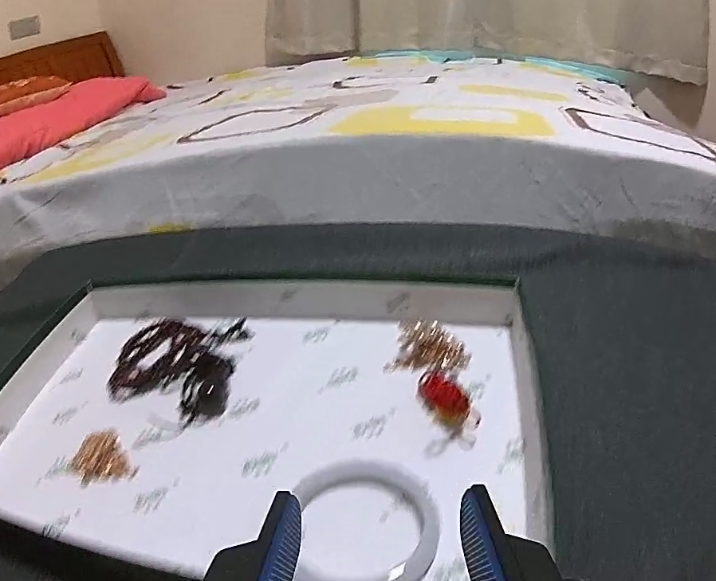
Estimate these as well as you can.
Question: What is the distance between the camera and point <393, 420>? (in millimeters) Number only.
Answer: 245

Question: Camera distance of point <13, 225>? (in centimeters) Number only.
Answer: 66.2

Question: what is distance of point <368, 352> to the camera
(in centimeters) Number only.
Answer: 29.4

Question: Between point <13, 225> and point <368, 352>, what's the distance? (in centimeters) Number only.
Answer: 70.4

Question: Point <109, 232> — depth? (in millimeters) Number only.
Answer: 607

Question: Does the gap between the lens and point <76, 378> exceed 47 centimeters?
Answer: Nope.

